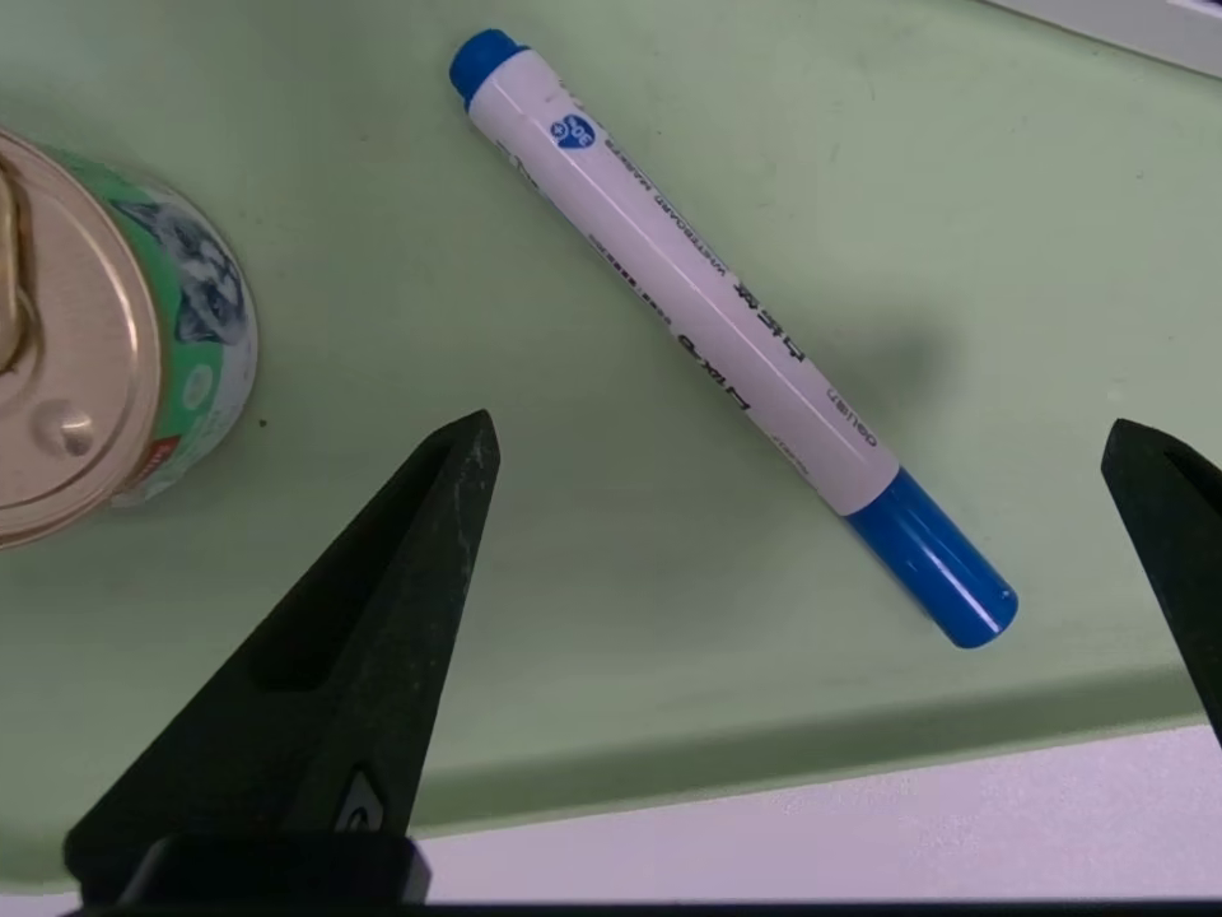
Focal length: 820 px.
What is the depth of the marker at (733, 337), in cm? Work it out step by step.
Physical size ≈ 1.5 cm
Endpoints: (701, 366), (764, 310)
Size in pixels = √((764 − 701)² + (366 − 310)²) = 84 px
Distance from the camera = focal length × physical size / size in pixels = 820 × 1.5 / 84 = 14.6 cm
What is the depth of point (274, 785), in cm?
6.4
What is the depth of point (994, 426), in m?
0.169
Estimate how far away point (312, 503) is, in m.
0.164
